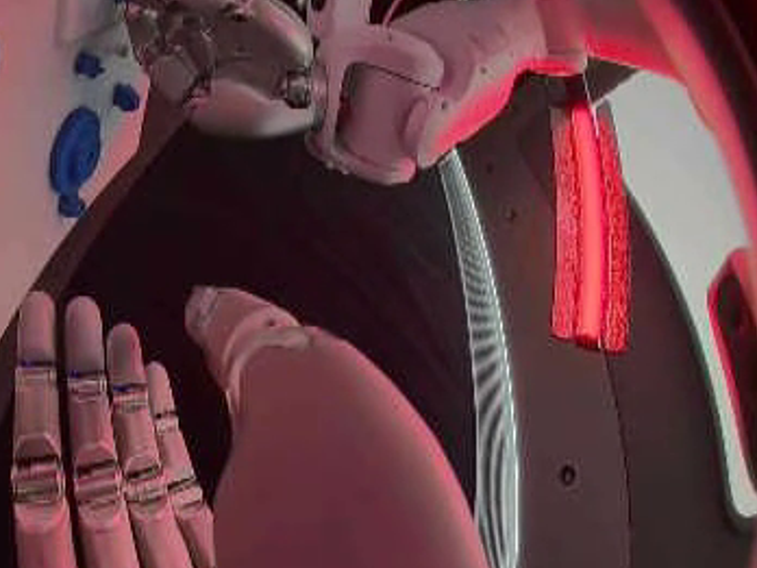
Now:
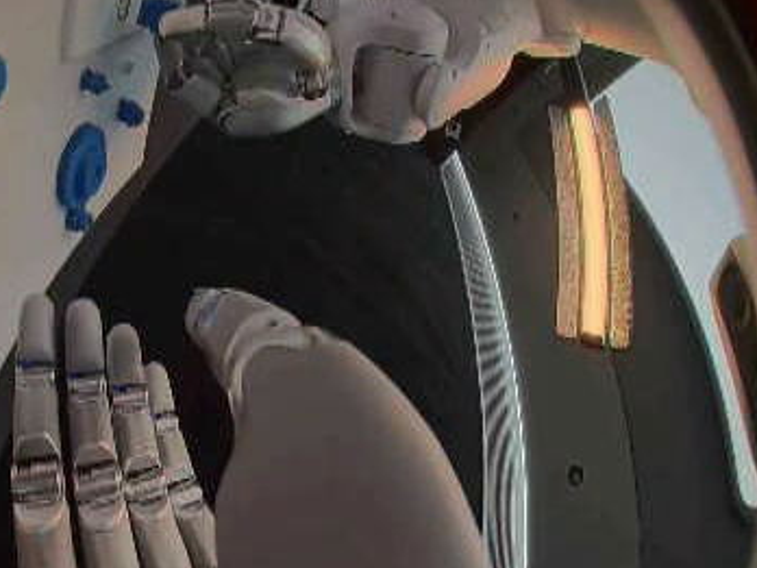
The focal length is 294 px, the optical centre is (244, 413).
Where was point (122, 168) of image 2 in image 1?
[117, 155]
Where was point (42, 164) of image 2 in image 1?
[34, 148]
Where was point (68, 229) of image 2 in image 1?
[61, 215]
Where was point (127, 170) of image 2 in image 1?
[122, 157]
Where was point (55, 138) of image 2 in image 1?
[48, 122]
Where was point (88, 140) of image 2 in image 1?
[82, 125]
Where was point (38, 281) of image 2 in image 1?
[29, 269]
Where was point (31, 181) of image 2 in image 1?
[23, 166]
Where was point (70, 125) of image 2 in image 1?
[64, 109]
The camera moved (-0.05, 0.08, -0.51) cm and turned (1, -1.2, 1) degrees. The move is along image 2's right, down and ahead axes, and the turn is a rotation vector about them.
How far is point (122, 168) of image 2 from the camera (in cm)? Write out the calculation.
Match in image 1: (117, 155)
Lens distortion: too large to triangulate
Depth ≈ 28.9 cm
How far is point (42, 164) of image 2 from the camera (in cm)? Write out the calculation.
Match in image 1: (34, 148)
Lens distortion: too large to triangulate
Depth ≈ 15.1 cm
